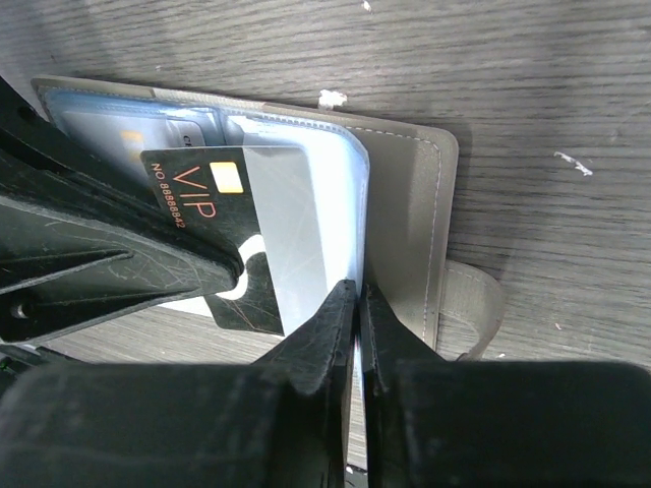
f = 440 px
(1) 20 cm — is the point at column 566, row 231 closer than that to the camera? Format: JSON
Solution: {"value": true}
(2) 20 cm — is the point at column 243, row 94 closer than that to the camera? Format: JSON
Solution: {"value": true}
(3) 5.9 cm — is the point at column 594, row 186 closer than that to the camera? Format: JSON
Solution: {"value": false}
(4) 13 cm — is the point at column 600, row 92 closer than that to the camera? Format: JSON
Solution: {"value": true}
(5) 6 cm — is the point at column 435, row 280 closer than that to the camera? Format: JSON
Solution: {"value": false}
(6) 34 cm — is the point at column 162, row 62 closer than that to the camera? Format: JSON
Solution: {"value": true}
